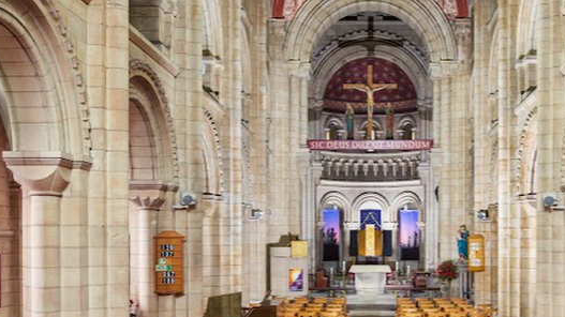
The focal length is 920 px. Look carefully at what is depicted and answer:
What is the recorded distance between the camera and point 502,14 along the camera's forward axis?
2468cm

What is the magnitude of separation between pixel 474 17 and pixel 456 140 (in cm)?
679

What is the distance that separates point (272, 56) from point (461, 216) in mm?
10600

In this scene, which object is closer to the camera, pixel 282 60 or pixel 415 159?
pixel 282 60

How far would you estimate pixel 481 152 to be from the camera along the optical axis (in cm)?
3263

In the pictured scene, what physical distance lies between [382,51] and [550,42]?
32324 millimetres

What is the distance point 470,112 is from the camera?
3766 cm

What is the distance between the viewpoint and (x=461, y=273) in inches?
1382

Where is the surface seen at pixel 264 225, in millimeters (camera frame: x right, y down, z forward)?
(-698, 2625, 36362)

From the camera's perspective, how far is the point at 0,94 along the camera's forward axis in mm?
16582

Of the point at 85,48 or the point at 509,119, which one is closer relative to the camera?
the point at 85,48

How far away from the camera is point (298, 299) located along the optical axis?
31.8 meters

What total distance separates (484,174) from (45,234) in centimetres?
2219

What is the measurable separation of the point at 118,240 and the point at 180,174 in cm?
519

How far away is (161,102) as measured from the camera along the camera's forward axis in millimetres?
17768

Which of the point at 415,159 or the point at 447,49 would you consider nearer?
the point at 447,49

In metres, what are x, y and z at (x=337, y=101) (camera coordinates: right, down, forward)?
(3.20, -3.35, 53.61)

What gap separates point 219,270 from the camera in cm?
2437

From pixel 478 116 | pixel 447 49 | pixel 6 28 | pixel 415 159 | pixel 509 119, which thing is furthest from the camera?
pixel 415 159

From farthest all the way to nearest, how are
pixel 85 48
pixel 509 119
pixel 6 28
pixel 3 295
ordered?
pixel 509 119 > pixel 3 295 > pixel 85 48 > pixel 6 28

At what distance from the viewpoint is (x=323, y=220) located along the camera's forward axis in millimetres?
54008

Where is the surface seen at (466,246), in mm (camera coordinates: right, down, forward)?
(6438, 3094, 31849)

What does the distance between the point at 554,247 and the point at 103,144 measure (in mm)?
9579
